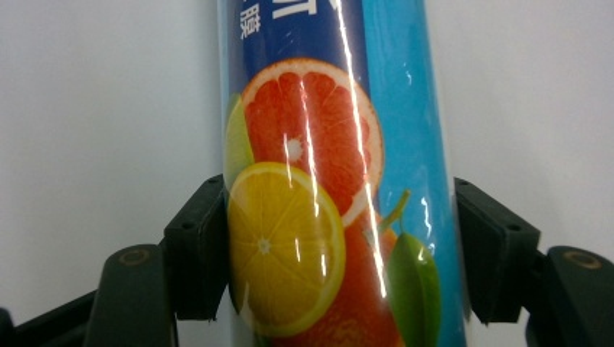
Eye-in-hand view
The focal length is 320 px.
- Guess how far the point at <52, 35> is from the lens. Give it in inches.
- About 4.2 inches.
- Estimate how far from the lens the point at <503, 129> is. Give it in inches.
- I'd say 5.3 inches.
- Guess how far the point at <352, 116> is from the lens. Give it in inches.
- Depth: 2.0 inches.
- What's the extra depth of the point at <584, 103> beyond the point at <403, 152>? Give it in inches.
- About 3.7 inches.
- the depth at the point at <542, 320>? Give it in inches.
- The point at <542, 320> sits about 2.4 inches away.
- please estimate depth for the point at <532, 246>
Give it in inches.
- About 2.4 inches.
